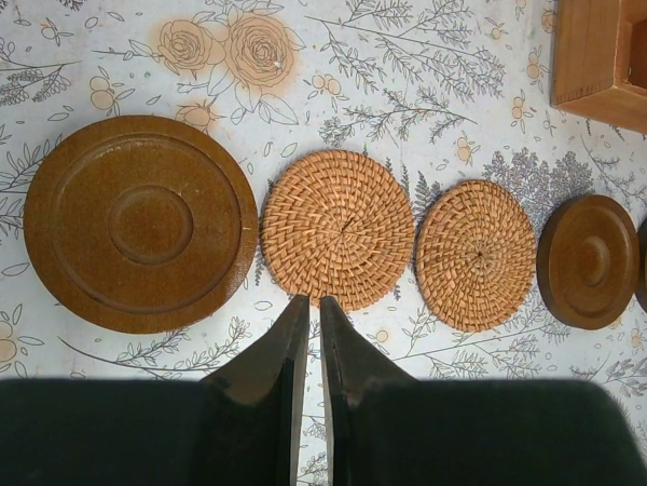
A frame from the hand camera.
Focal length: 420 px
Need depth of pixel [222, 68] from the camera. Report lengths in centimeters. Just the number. 23.2
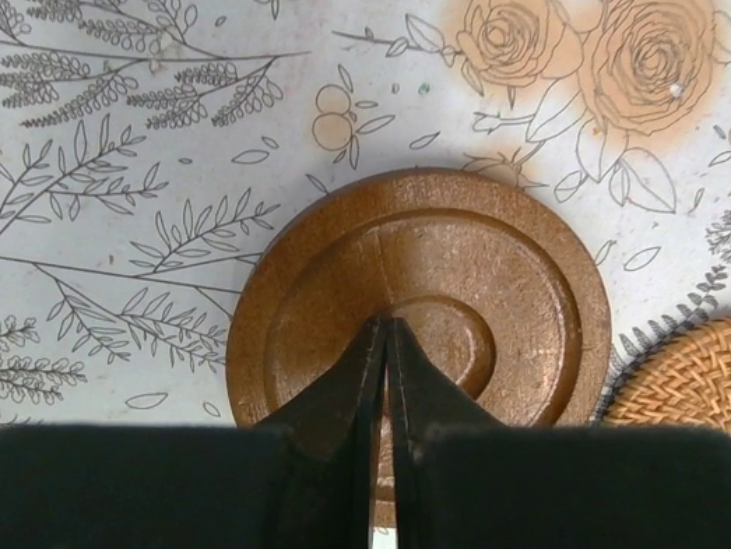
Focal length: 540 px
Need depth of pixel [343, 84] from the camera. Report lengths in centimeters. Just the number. 13.6
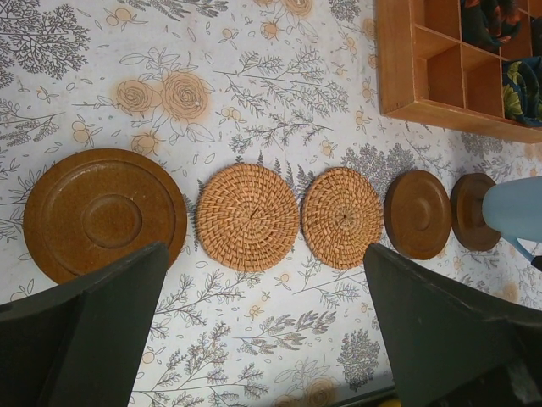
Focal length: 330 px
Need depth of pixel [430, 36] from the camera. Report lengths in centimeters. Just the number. 37.7
